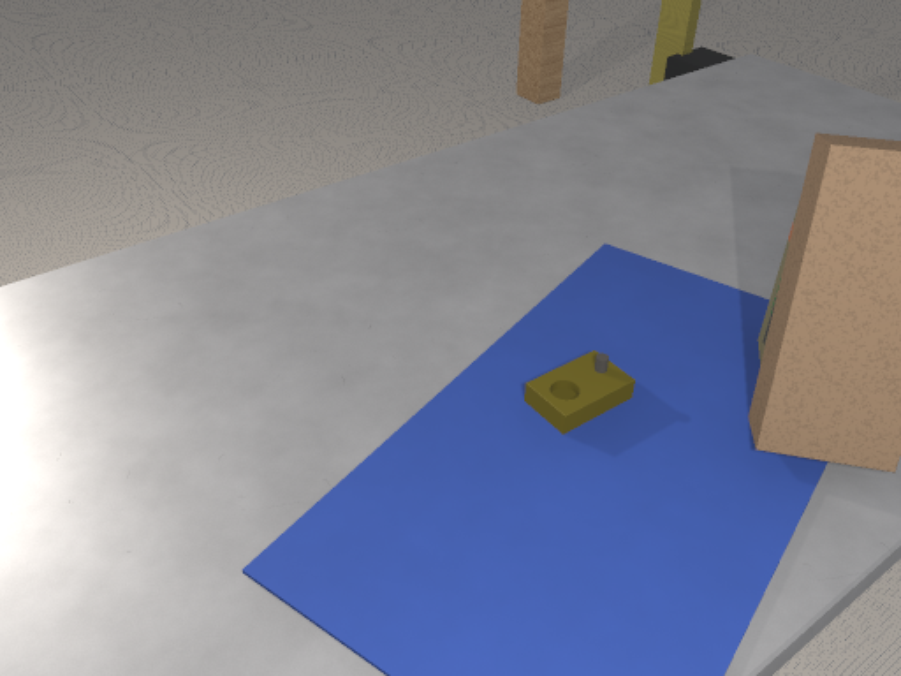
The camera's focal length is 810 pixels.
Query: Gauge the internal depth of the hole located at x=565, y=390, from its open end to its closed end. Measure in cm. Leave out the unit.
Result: 0.7
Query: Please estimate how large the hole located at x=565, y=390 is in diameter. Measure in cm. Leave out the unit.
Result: 1.9
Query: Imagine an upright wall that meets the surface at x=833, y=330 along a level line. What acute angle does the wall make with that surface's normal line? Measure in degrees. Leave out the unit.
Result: 75
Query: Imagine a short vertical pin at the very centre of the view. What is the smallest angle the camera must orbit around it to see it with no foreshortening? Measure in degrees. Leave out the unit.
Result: 38
